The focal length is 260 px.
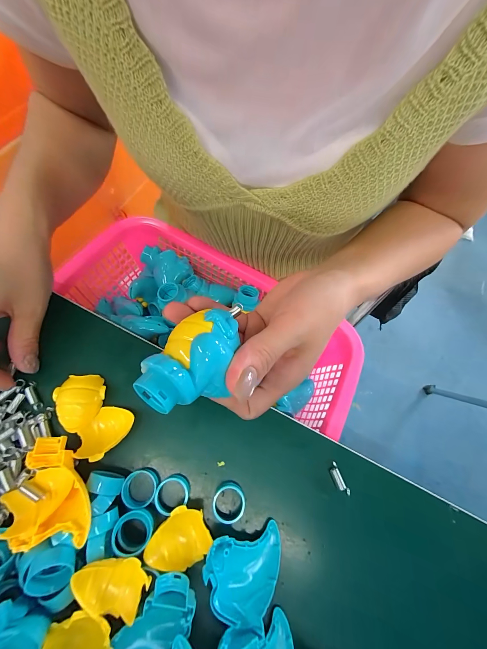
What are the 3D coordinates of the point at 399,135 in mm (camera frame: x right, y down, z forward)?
(83, -101, 141)

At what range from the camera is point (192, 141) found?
16.6cm

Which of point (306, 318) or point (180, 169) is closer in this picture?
point (306, 318)

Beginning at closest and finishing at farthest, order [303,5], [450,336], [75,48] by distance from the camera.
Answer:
[303,5] → [75,48] → [450,336]

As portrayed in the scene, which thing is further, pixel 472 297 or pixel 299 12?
pixel 472 297

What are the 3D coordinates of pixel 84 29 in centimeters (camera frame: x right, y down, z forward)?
(-8.5, -15.9, 14.2)

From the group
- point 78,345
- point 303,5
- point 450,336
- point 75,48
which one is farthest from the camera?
point 450,336

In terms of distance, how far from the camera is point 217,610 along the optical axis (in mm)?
177

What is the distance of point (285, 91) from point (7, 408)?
293 millimetres

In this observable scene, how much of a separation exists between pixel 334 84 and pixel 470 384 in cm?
134.2

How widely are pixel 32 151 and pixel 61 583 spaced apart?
33.3 centimetres

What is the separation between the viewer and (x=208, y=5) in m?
0.123

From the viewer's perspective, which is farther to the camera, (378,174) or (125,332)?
(125,332)

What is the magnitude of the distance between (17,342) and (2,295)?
0.140 ft

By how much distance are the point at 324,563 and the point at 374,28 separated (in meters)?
0.352

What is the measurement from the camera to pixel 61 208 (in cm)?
24.8

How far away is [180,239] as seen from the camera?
0.342m

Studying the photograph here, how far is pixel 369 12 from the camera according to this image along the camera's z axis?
11.3cm

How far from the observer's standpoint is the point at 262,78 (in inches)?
5.36

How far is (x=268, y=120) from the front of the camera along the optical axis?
0.487 ft

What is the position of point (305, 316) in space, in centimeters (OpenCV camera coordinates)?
(3.7, -0.5, 15.9)

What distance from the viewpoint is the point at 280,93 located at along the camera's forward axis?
0.455 feet

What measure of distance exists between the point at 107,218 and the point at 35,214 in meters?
0.386
